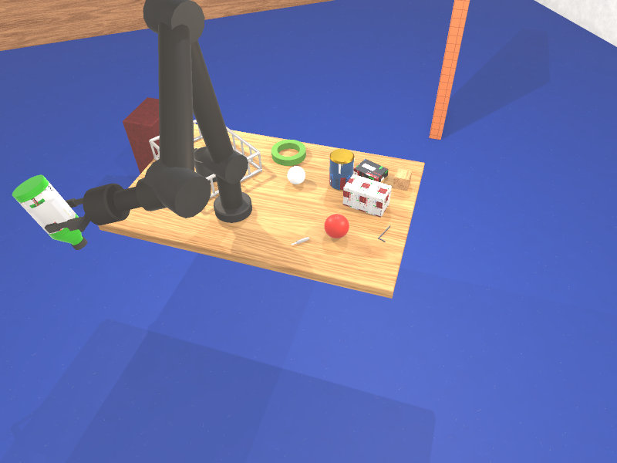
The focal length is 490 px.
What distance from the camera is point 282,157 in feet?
5.244

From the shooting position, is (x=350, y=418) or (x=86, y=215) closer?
(x=86, y=215)

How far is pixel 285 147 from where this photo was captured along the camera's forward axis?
1663 mm

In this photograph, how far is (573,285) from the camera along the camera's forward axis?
7.201ft

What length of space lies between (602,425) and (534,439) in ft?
0.869

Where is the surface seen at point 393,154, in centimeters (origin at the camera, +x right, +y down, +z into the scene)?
(50.8, -45.8, 290.5)

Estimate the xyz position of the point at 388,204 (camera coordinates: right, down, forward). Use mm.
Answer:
(238, -79, 1454)

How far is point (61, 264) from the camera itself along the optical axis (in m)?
2.353

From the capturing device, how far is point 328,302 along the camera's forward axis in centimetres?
216.2

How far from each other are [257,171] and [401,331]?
954mm

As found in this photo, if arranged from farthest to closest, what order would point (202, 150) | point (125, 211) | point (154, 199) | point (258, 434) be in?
point (258, 434) > point (202, 150) > point (125, 211) > point (154, 199)

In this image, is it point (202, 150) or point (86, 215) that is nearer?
point (86, 215)

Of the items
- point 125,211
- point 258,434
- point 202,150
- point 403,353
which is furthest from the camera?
point 403,353

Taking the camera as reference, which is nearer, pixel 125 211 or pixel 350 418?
pixel 125 211

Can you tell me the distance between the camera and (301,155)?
63.06 inches

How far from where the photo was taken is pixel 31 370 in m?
1.960

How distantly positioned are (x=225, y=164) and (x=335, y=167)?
1.134 feet

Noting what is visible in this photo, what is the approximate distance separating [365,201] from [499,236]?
4.203 ft

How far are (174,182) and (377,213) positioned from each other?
2.313ft

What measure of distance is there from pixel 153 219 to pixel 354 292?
3.455 feet

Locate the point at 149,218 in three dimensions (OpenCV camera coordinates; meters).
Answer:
(-0.471, -0.038, 1.441)

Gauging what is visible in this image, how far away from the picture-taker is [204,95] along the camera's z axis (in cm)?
112.3

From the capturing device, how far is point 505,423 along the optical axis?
5.799 feet
